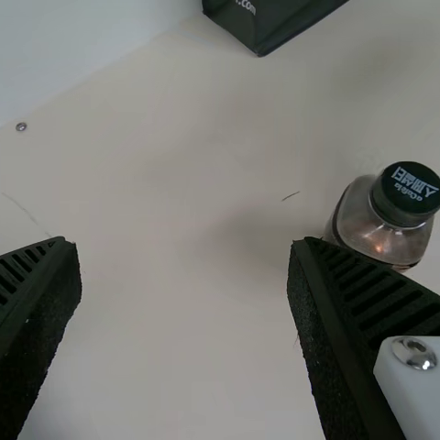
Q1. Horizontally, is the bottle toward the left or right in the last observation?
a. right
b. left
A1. a.

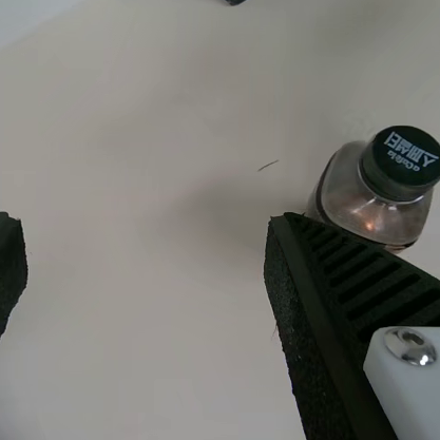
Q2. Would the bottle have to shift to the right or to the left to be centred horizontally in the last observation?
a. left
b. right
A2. a.

